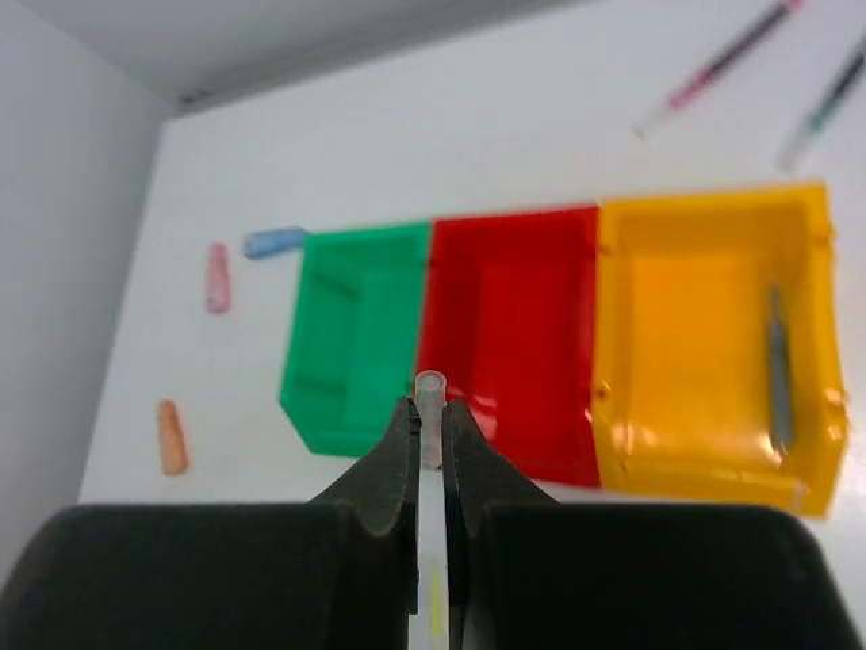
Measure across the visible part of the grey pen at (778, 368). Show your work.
True size ≈ 10.7 cm
Edges: (776, 286), (782, 455)
Size in the image = sqrt((782 - 776)^2 + (455 - 286)^2) = 169 px
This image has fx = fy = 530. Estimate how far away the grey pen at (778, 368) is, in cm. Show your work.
Distance = focal length * true size / size in the image = 530 * 10.7 / 169 = 33.6 cm
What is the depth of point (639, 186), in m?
0.406
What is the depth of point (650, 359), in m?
0.371
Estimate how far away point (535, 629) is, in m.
0.030
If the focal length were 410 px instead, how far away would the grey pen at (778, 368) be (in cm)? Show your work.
Distance = focal length * true size / size in the image = 410 * 10.7 / 169 = 26.0 cm
